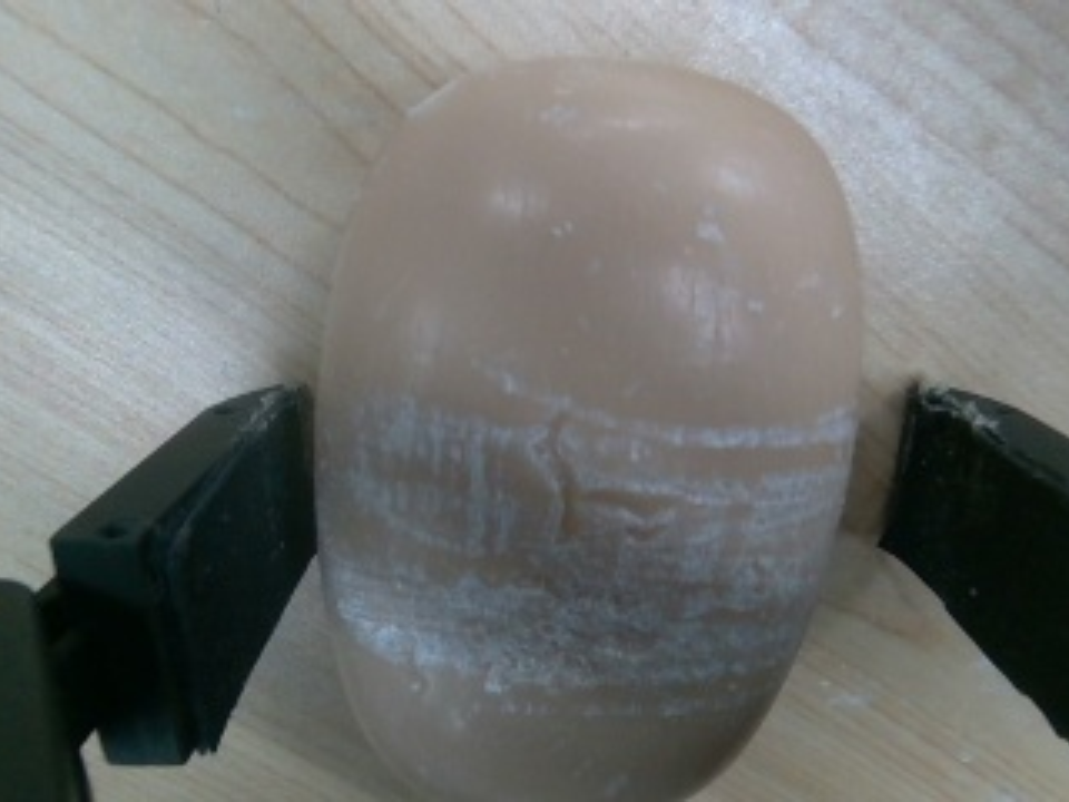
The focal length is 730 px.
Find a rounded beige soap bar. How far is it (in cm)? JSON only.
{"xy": [592, 419], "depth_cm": 6.5}
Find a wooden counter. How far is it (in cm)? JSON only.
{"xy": [58, 152], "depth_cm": 8.5}
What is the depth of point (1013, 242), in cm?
9.0
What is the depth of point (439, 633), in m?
0.07
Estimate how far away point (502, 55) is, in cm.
8.2
